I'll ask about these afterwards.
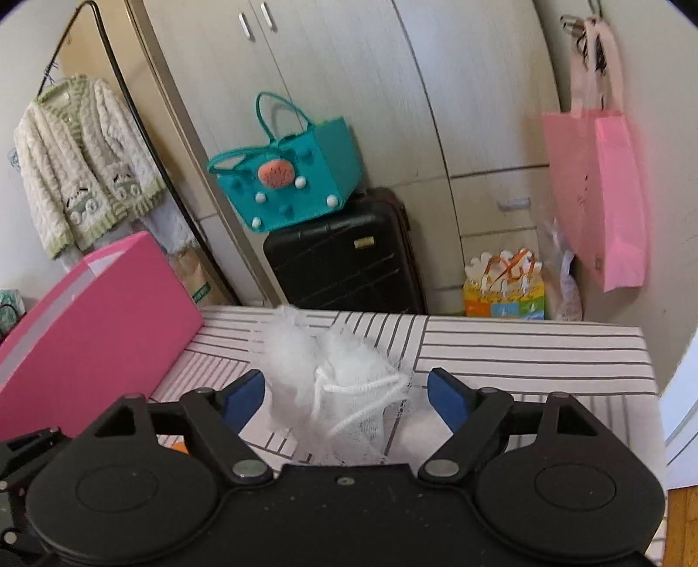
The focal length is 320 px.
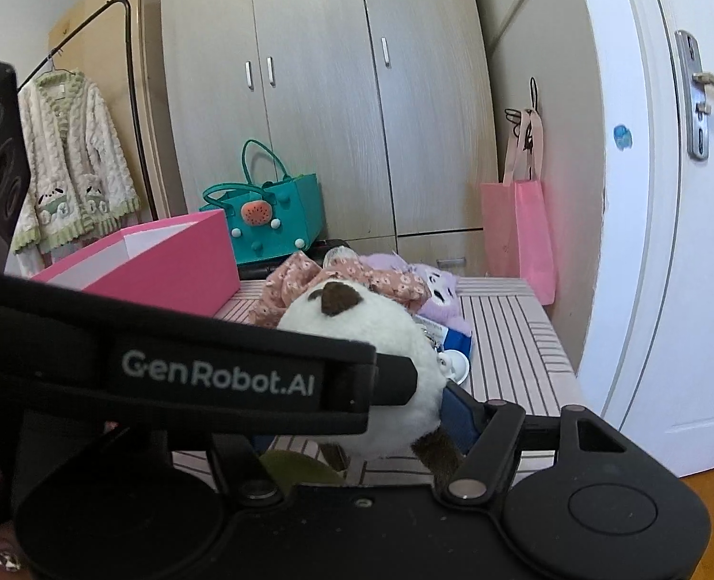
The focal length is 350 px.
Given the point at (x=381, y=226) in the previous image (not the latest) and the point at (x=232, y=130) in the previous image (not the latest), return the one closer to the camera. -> The nearer one is the point at (x=381, y=226) in the previous image (not the latest).
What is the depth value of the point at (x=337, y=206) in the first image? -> The point at (x=337, y=206) in the first image sits about 0.742m away.
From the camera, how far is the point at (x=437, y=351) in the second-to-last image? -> Roughly 0.192m.
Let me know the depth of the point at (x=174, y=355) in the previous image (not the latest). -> 0.273m.
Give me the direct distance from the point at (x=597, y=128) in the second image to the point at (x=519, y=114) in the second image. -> Straight line: 0.295m.
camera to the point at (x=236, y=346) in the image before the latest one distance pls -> Looks like 0.261m.
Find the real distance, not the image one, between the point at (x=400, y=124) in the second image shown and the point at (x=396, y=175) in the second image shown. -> That's roughly 0.160m.
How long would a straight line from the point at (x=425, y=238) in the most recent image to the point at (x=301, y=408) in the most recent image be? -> I get 1.119m.
